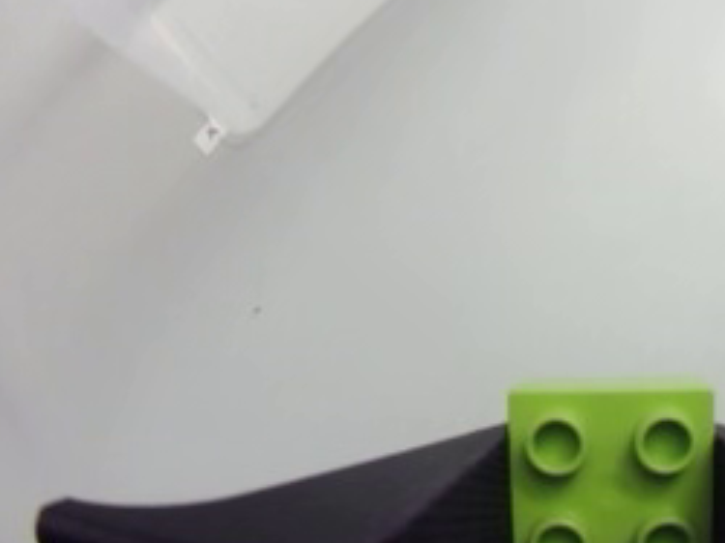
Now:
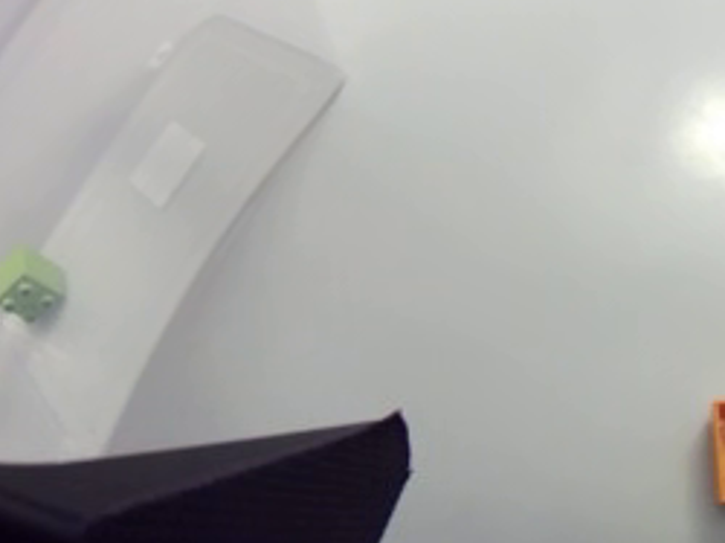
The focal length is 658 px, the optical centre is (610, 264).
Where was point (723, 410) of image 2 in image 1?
out of view
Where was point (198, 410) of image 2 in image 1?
[401, 85]
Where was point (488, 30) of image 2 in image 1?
out of view
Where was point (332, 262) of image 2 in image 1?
out of view
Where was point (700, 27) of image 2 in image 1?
out of view
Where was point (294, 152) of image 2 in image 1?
out of view
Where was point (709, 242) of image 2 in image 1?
out of view
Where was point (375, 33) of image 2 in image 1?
out of view
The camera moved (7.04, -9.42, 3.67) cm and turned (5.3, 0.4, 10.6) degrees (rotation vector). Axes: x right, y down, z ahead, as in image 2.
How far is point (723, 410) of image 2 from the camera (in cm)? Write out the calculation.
In image 1: out of view, so can't triangulate
Estimated depth ~ 19.7 cm
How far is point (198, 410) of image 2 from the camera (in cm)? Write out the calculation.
In image 1: (401, 85)
Lens distortion: too large to triangulate
Estimated depth ~ 23.0 cm
